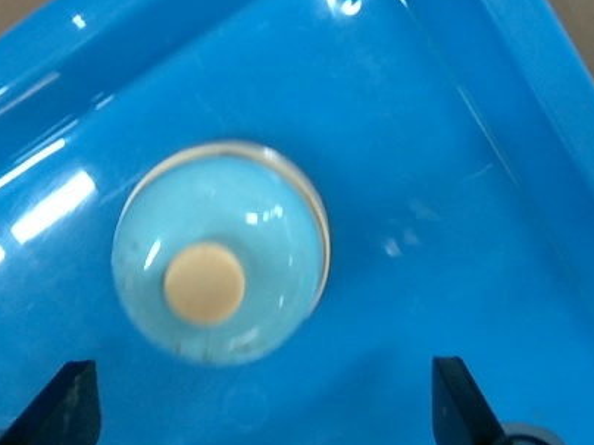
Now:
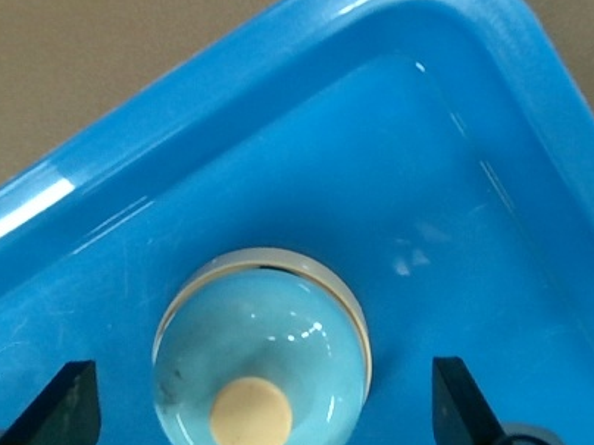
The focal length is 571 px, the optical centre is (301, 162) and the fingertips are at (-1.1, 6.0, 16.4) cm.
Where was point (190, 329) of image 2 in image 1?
[149, 206]
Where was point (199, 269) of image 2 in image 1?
[163, 161]
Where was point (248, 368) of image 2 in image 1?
[203, 237]
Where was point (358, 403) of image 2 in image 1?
[314, 284]
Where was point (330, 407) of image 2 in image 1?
[284, 284]
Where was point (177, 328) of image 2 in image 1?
[136, 206]
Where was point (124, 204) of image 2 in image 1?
[83, 97]
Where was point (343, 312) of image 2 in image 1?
[306, 203]
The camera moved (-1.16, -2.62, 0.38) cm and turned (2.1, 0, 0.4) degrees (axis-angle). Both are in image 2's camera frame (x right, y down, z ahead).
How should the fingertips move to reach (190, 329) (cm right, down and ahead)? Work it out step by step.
In image 1: (149, 206)
Lens distortion: small
Without the rotation = (149, 206) rotated by (-2.1, 0, -0.4) degrees = (149, 228)
Shift in y = 228 - 329 = -101 px
Pixels from centre = 228 - 162 = 66 px
Depth = (focal length × move down - pixels from centre × move ahead) / shift = (571 × (-2.62) - 66 × 0.38) / (-101) = (-1496.02 - 25.08) / (-101) = -1521.1 / (-101) = 15.1 cm
Right of the camera = (x - centre x) × depth / focal length = (190 - 301) × 15.1 / 571 = -2.9 cm
Down from the camera = (y - centre y) × depth / focal length = (329 - 162) × 15.1 / 571 = 4.4 cm
From the fingertips = (right, down, depth) - fingertips = (-2.9, 4.4, 15.1) - (-1.1, 6.0, 16.4) = (-1.8, -1.6, -1.3) cm
Would closing now pinch that exact spot? maybe
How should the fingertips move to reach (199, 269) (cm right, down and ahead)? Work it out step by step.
In image 1: (163, 161)
Lens distortion: small
Without the rotation = (163, 161) rotated by (-2.1, 0, -0.4) degrees = (163, 183)
Shift in y = 183 - 269 = -86 px
Pixels from centre = 183 - 162 = 21 px
Depth = (focal length × move down - pixels from centre × move ahead) / shift = (571 × (-2.62) - 21 × 0.38) / (-86) = (-1496.02 - 7.98) / (-86) = -1504 / (-86) = 17.5 cm
Right of the camera = (x - centre x) × depth / focal length = (199 - 301) × 17.5 / 571 = -3.1 cm
Down from the camera = (y - centre y) × depth / focal length = (269 - 162) × 17.5 / 571 = 3.3 cm
From the fingertips = (right, down, depth) - fingertips = (-3.1, 3.3, 17.5) - (-1.1, 6.0, 16.4) = (-2.0, -2.7, 1.1) cm
Would closing now pinch that exact spot? no
